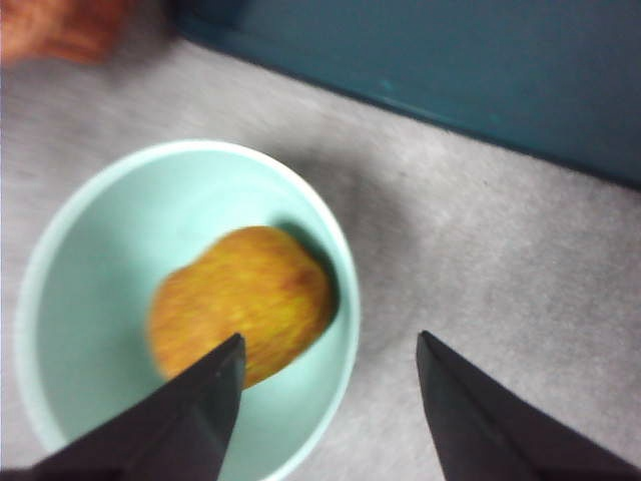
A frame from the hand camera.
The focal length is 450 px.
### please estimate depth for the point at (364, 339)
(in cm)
19.1cm

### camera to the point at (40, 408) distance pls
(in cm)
15.7cm

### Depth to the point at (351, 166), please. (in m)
0.204m

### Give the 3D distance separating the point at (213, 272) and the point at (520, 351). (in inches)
4.8in

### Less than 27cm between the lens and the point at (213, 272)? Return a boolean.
true

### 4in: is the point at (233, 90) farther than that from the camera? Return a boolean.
true

